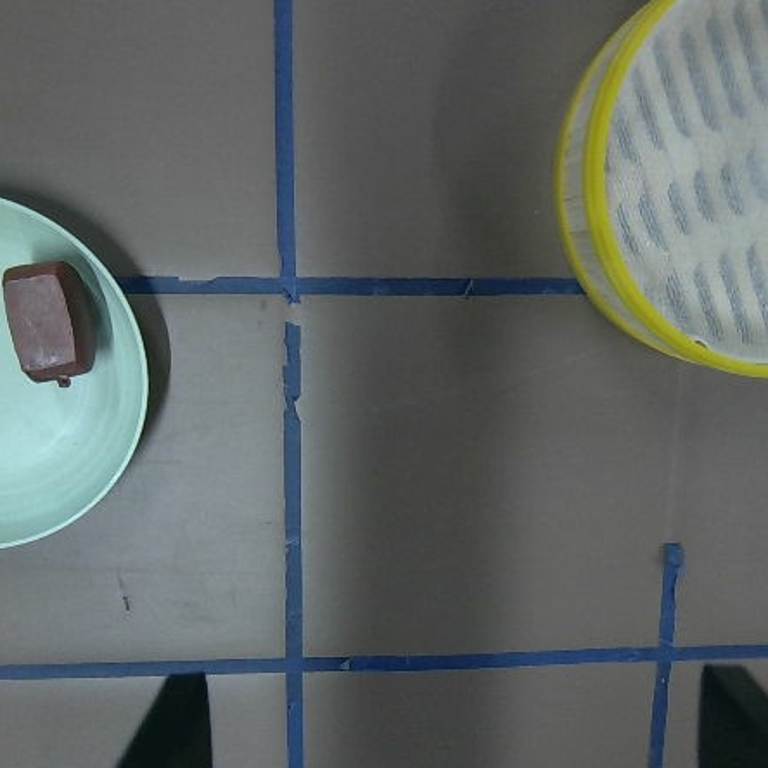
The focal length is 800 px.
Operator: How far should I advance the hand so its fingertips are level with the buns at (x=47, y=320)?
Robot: 27.0 centimetres
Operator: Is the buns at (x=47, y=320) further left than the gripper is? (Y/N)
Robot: Y
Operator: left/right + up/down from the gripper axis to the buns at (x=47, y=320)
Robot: left: 19.3 centimetres, up: 7.1 centimetres
